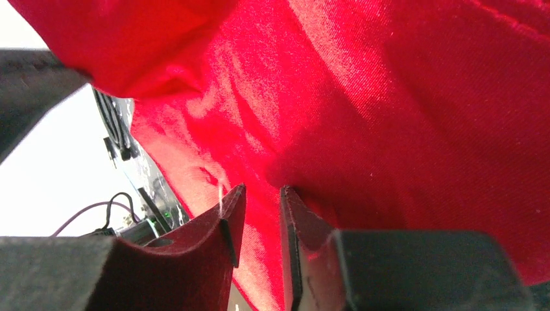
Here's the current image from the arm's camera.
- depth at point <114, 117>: 47.0 centimetres
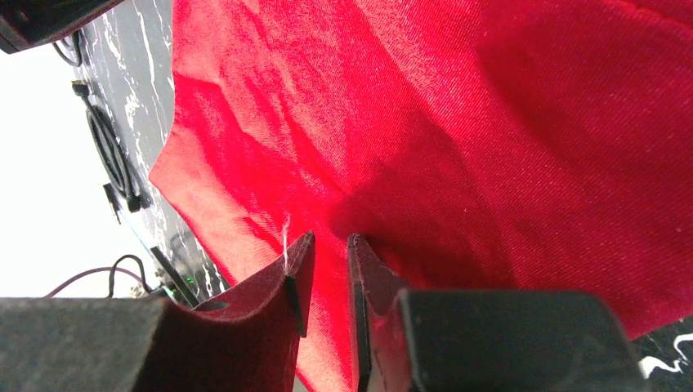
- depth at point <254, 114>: 17.3 centimetres
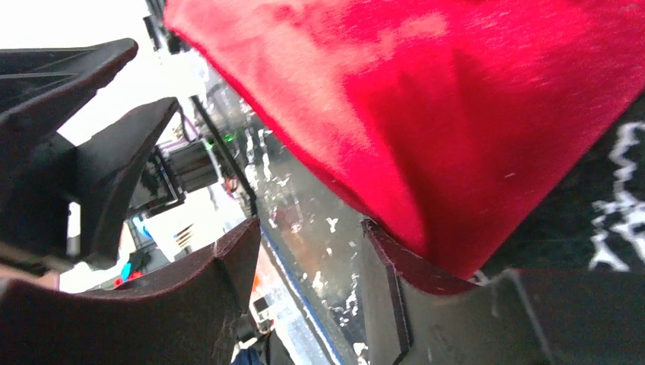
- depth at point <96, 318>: 4.5 centimetres
